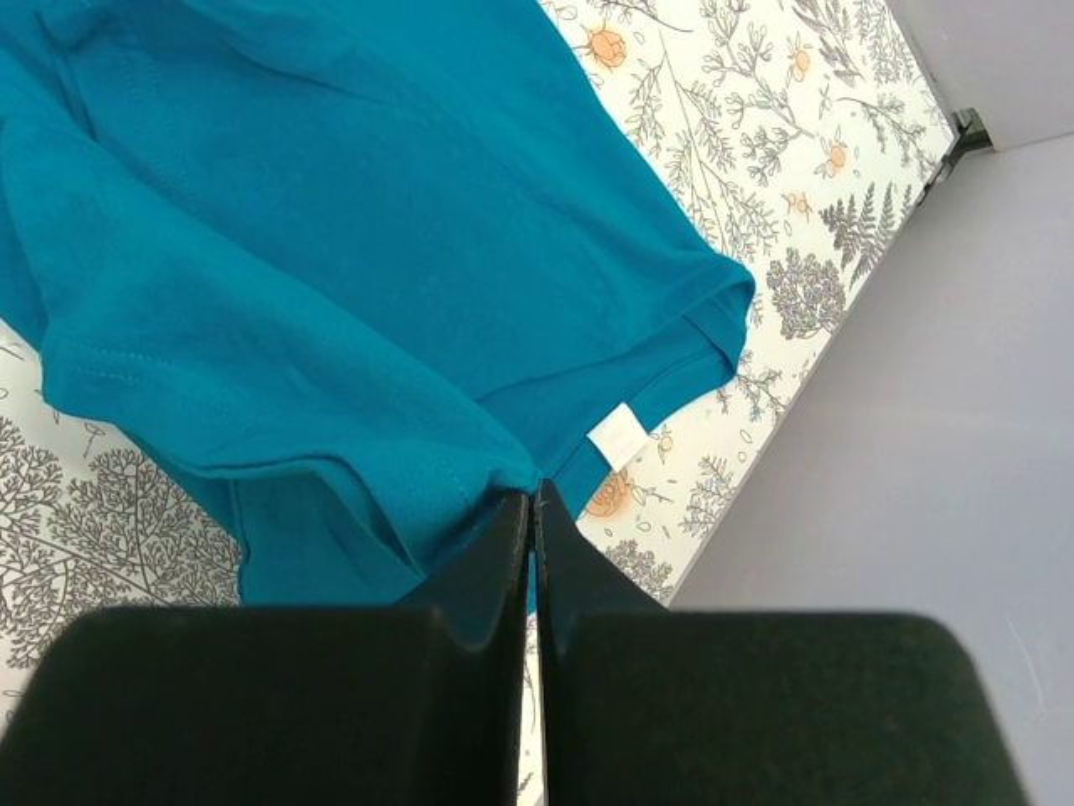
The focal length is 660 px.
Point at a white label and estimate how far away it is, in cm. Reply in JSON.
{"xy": [616, 435], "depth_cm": 31.6}
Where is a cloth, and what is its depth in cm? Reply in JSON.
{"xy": [356, 259], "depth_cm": 25.2}
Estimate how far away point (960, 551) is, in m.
0.30
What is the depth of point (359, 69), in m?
0.24
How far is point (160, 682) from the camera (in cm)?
3.2
